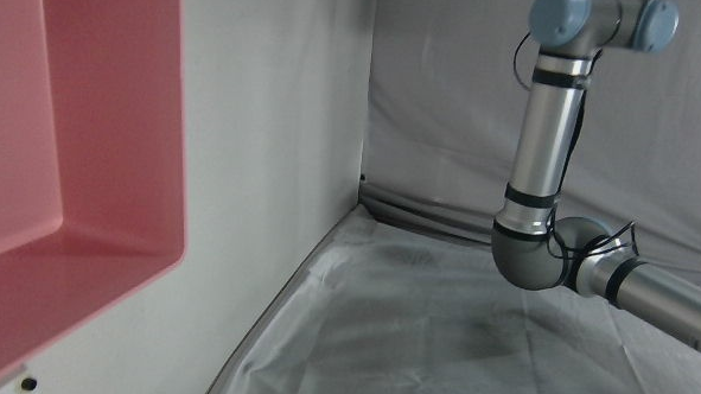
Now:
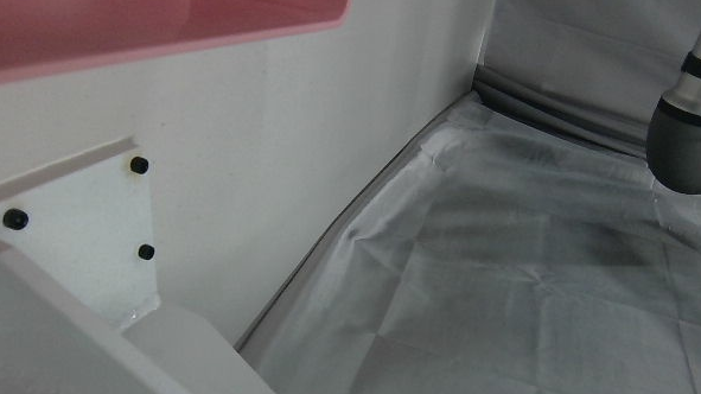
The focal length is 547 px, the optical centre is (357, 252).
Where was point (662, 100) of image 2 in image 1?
[495, 221]
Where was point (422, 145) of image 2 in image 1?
[311, 268]
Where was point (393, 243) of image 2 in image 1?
[286, 368]
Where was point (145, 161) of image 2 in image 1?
[33, 381]
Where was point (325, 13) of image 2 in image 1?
[170, 257]
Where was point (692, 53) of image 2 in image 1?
[509, 184]
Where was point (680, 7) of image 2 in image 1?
[515, 126]
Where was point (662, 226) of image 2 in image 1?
[526, 313]
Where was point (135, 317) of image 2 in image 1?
out of view
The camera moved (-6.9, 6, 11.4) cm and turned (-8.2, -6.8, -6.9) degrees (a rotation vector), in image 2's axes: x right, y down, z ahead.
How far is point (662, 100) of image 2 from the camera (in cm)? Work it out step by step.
In image 1: (495, 221)
Lens distortion: small
With the camera's turn undone = (495, 221) rotated by (8.2, 6.8, 6.9) degrees = (577, 161)
Shift in x = 577 - 662 = -85 px
Pixels from centre = 577 - 357 = 220 px
Depth = (focal length * move right - pixels from centre * move ahead) / shift = (547 * (-6.9) - 220 * 11.4) / (-85) = (-3774.3 - 2508) / (-85) = -6282.3 / (-85) = 73.9 cm
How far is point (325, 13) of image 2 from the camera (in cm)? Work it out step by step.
In image 1: (170, 257)
Lens distortion: small
With the camera's turn undone = (170, 257) rotated by (8.2, 6.8, 6.9) degrees = (244, 161)
Shift in y = 161 - 13 = 148 px
Pixels from centre = 161 - 252 = -91 px
Depth = (focal length * move down - pixels from centre * move ahead) / shift = (547 * 6 - (-91) * 11.4) / 148 = (3282 - (-1037.4)) / 148 = 4319.4 / 148 = 29.2 cm
